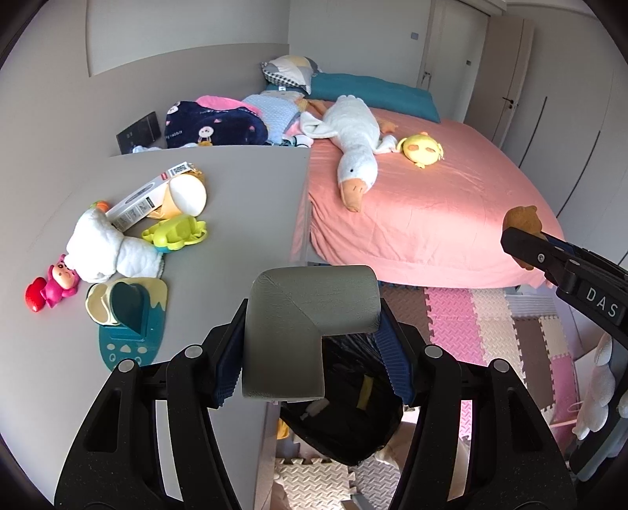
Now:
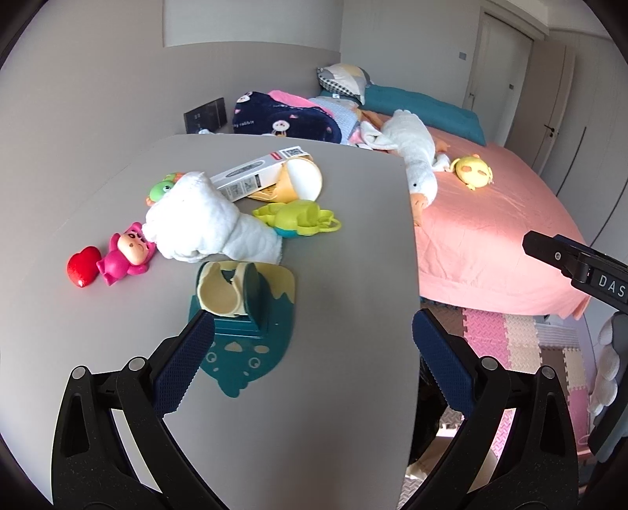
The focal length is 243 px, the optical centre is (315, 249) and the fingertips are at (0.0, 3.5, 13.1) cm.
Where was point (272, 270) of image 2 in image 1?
[153, 283]
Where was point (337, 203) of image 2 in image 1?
[224, 210]
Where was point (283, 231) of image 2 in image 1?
[160, 248]
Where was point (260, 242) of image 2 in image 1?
[142, 260]
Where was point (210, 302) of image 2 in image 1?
[97, 314]
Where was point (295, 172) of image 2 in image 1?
[177, 190]
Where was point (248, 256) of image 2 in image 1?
[135, 273]
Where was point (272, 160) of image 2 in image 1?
[160, 181]
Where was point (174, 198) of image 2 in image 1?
[78, 232]
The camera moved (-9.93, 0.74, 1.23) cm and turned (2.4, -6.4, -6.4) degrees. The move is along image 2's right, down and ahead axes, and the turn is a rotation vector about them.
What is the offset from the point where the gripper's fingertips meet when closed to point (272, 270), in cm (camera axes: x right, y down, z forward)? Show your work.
Same point in image 1: (153, 283)
Lens distortion: too large to triangulate
Estimated depth ≈ 19.1 cm
Right of the camera = (x - centre x) × depth / focal length = (272 - 315) × 19.1 / 243 = -3.4 cm
Down from the camera = (y - centre y) × depth / focal length = (270 - 249) × 19.1 / 243 = 1.7 cm
Offset = (right, down, depth) - fingertips = (-3.4, 1.7, 19.1) - (0.0, 3.5, 13.1) = (-3.4, -1.8, 6.0) cm
Between the fingers? no
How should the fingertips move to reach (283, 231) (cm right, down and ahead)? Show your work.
Same point in image 1: (160, 248)
Lens distortion: too large to triangulate
Estimated depth ≈ 20.1 cm
Right of the camera = (x - centre x) × depth / focal length = (283 - 315) × 20.1 / 243 = -2.6 cm
Down from the camera = (y - centre y) × depth / focal length = (231 - 249) × 20.1 / 243 = -1.5 cm
Offset = (right, down, depth) - fingertips = (-2.6, -1.5, 20.1) - (0.0, 3.5, 13.1) = (-2.6, -5.0, 7.0) cm
Between the fingers? no
